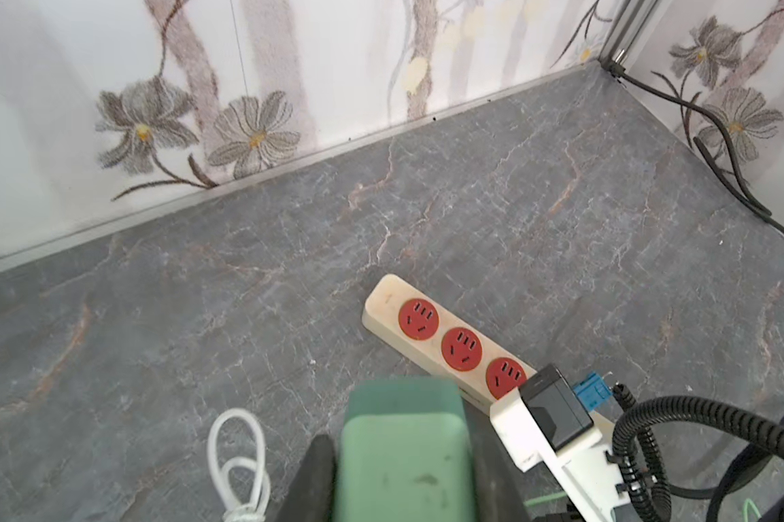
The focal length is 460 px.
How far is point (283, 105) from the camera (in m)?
0.492
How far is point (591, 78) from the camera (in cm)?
70.9
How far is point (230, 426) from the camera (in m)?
0.361
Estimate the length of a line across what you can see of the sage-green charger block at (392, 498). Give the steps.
Physical size ≈ 2.5 cm
Edge pixels: (334, 498), (474, 498)
Apparent size = 474 - 334 = 140 px
